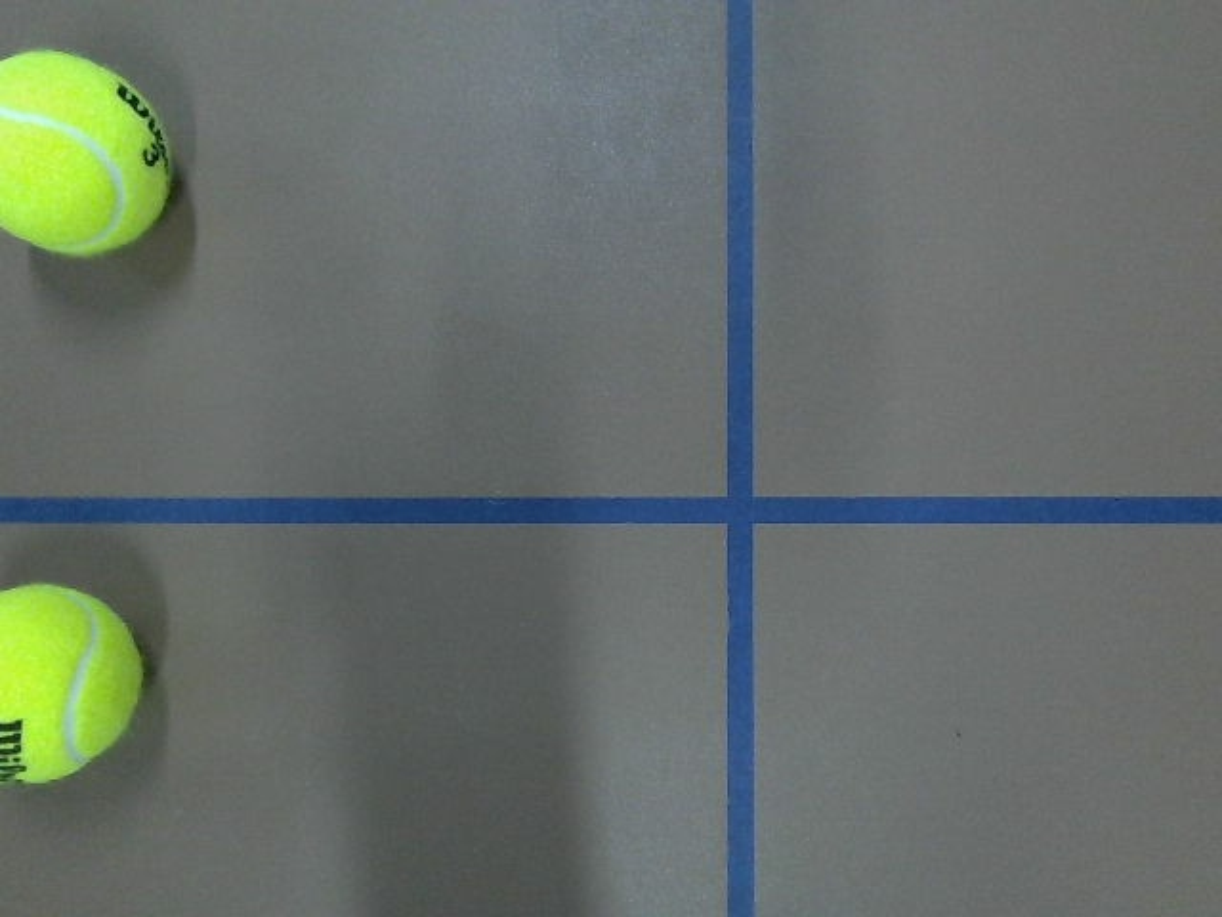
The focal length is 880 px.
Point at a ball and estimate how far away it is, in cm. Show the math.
Pixel: (83, 138)
Endpoints: (85, 60), (85, 255)
Size in pixels = 255 - 60 = 195 px
Physical size ≈ 6.6 cm
Distance = focal length · physical size / size in pixels = 880 · 6.6 / 195 = 29.8 cm
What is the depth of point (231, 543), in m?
0.35
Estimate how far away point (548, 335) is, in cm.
34.6
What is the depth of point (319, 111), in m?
0.35
